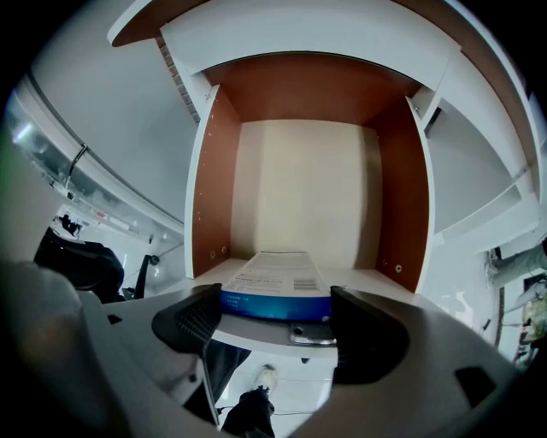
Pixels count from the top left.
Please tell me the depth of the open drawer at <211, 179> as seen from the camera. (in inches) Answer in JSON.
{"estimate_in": 6}
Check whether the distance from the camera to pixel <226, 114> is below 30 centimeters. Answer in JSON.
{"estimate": true}
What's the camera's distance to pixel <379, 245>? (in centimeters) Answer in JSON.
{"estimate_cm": 19}
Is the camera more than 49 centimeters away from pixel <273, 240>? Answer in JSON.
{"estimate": false}
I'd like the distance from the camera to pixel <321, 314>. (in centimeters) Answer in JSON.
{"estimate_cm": 7}
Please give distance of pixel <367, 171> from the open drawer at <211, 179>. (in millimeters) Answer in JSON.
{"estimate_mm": 258}
